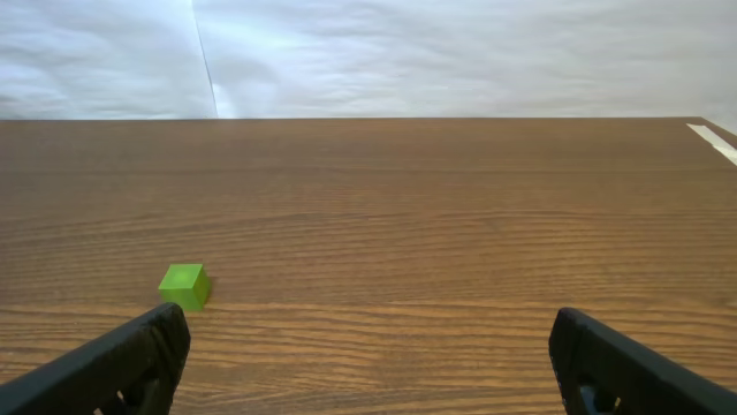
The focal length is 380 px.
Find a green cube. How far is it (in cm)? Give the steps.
Pixel: (185, 286)
Edge pixels: (184, 264), (184, 310)
Size in the image = 310 - 264 = 46 px
Real size: about 3.6 cm
Distance = focal length * real size / size in the image = 380 * 3.6 / 46 = 29.7 cm
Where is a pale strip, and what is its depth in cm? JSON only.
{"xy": [720, 142], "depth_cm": 54.1}
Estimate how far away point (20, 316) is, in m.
0.296
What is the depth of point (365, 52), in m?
0.561
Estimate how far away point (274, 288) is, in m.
0.318
